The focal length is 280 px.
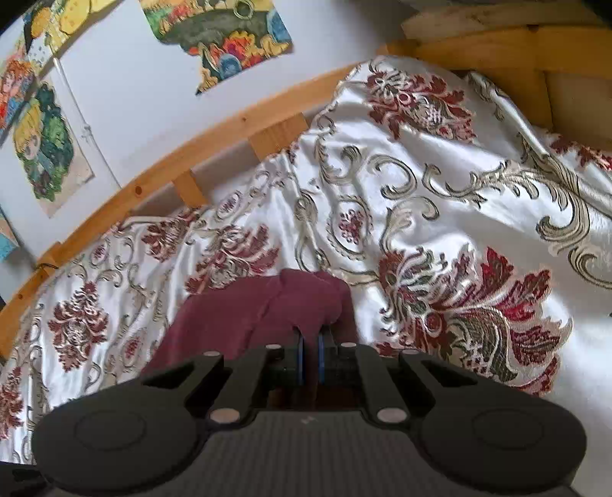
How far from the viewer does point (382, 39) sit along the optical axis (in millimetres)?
467

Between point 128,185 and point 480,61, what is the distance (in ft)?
2.336

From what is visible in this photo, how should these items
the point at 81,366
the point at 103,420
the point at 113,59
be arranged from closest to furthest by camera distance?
the point at 103,420
the point at 81,366
the point at 113,59

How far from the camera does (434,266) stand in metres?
0.196

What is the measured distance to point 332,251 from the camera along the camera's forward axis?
0.305m

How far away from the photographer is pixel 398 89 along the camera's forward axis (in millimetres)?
314

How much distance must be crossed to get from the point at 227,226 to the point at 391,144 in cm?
28.0

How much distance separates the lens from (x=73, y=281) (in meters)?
0.463

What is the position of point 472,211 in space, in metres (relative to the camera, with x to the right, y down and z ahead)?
(0.145, -0.048, 0.219)

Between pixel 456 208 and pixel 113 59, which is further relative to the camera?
pixel 113 59

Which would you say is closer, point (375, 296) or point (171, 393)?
point (171, 393)

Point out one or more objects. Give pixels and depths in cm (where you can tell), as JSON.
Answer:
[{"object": "bedspread", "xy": [420, 183], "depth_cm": 26.7}, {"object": "maroon garment", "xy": [244, 313]}]

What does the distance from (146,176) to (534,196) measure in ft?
2.188

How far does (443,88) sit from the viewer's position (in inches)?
11.61

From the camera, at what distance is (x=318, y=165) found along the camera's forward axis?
378mm

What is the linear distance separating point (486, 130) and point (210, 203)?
21.70 inches

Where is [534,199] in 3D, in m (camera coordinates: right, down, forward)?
(0.190, -0.056, 0.179)

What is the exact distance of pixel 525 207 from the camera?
184mm
